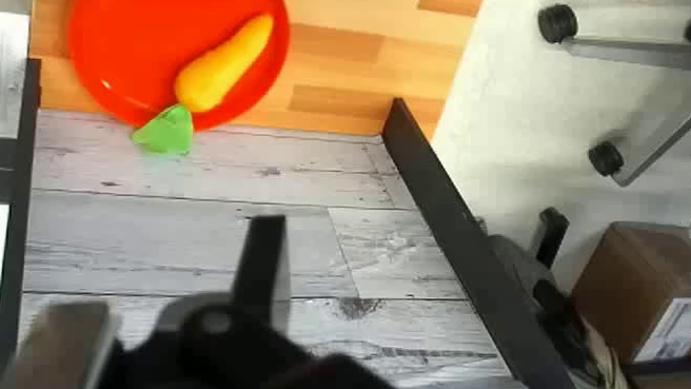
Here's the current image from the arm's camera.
sensor-to-carrot at column 222, row 64 distance	66.2 centimetres
the surface at column 87, row 258 camera depth	54.3 centimetres
viewer distance to the surface at column 231, row 341	11.0 centimetres
farther target (the surface at column 549, row 147, the surface at column 193, row 322)	The surface at column 549, row 147
the surface at column 547, row 35 distance to camera	129.6 centimetres
distance camera to the surface at column 328, row 132	75.9 centimetres
distance from camera to the surface at column 225, row 258	57.7 centimetres
